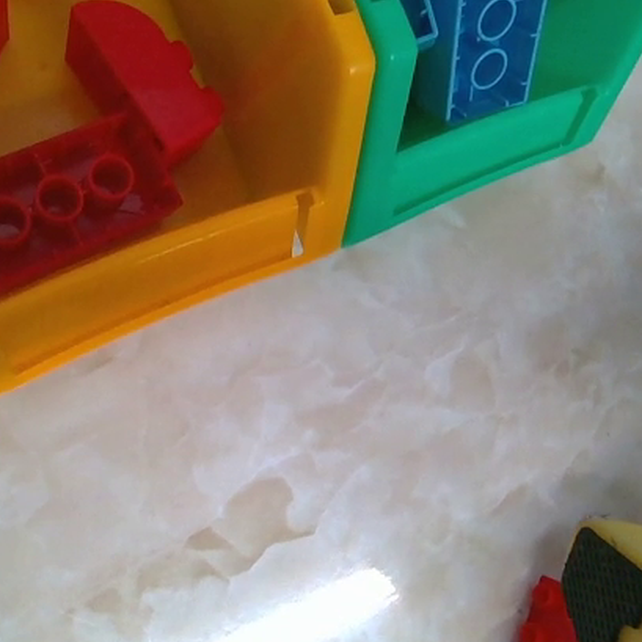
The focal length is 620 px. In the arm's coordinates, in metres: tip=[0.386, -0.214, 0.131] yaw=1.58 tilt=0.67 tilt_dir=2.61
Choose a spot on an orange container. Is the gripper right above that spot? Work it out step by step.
Orange container: pixel (266, 35)
Going straight down, the gripper lands at: (124, 461)
Error right in the picture ≈ 0.025 m
Error up in the picture ≈ 0.121 m
Picture right, in the arm's axes = (cos(yaw), sin(yaw)) = (cos(1.58), sin(1.58)) = (-0.009, 1.000)
Picture up, in the arm's axes = (-sin(yaw), cos(yaw)) = (-1.000, -0.009)
Move = error right * picture right + error up * picture up = 0.025 * (-0.009, 1.000) + 0.121 * (-1.000, -0.009) = (-0.121, 0.024) m
Target = tip + move = (0.386, -0.214) + (-0.121, 0.024) = (0.265, -0.190) m
Length of the move = sqrt((-0.121)^2 + 0.024^2) = 0.123 m
Lined up (within 0.02 m)? 0.123 >= 0.02, so no
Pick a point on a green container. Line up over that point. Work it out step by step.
Green container: pixel (501, 153)
Going straight down, the gripper lands at: (124, 461)
Error right in the picture ≈ 0.119 m
Error up in the picture ≈ 0.106 m
Picture right, in the arm's axes = (cos(yaw), sin(yaw)) = (cos(1.58), sin(1.58)) = (-0.009, 1.000)
Picture up, in the arm's axes = (-sin(yaw), cos(yaw)) = (-1.000, -0.009)
Move = error right * picture right + error up * picture up = 0.119 * (-0.009, 1.000) + 0.106 * (-1.000, -0.009) = (-0.107, 0.118) m
Target = tip + move = (0.386, -0.214) + (-0.107, 0.118) = (0.279, -0.096) m
Length of the move = sqrt((-0.107)^2 + 0.118^2) = 0.159 m
Lined up before moving (within 0.02 m)? 0.159 >= 0.02, so no
